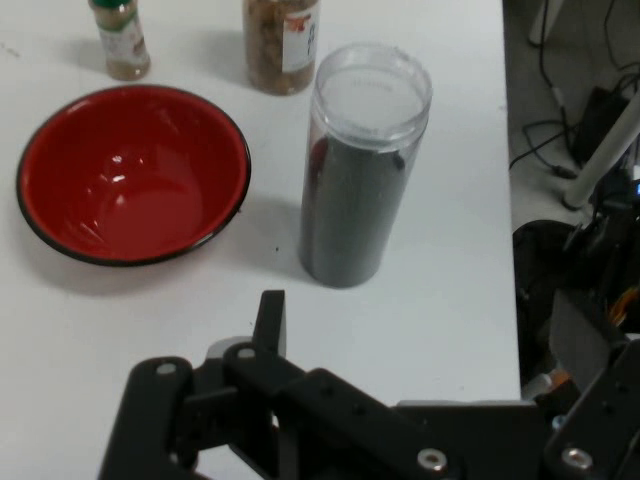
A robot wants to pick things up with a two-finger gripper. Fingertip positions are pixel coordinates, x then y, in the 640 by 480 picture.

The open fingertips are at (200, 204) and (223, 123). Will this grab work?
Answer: No

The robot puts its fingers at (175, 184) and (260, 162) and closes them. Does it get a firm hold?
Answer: Yes

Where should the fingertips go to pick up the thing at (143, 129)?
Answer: [[37, 277], [104, 227]]

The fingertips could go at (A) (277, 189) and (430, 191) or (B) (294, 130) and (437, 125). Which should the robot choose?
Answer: B

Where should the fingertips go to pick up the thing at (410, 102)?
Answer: [[292, 109], [441, 137]]

